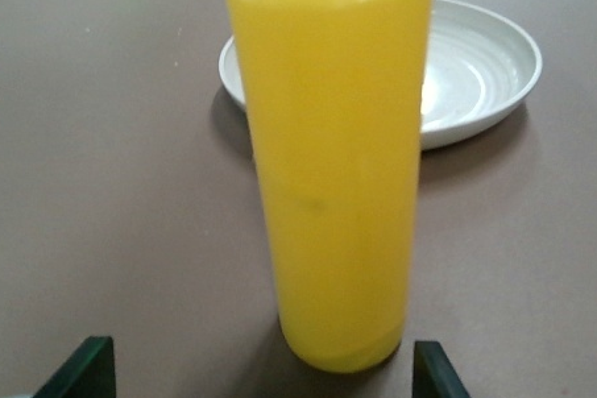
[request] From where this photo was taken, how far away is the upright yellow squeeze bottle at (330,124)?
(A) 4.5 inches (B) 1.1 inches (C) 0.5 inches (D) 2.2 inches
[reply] (A) 4.5 inches
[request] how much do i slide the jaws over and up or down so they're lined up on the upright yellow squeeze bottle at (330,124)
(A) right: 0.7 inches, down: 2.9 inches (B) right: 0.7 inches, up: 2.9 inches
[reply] (B) right: 0.7 inches, up: 2.9 inches
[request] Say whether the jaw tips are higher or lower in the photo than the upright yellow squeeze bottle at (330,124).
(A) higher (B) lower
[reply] (B) lower
